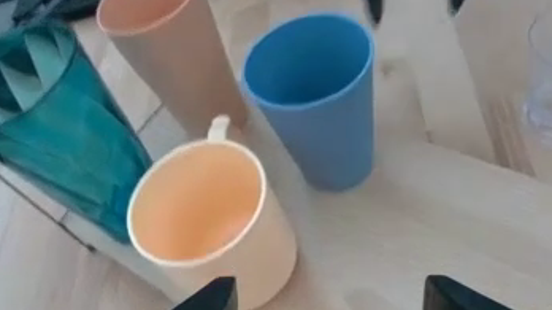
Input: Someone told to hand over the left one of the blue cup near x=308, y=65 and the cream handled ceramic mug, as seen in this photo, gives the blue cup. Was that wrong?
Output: yes
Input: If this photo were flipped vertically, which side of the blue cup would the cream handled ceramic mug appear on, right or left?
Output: left
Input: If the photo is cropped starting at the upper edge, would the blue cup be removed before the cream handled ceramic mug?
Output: yes
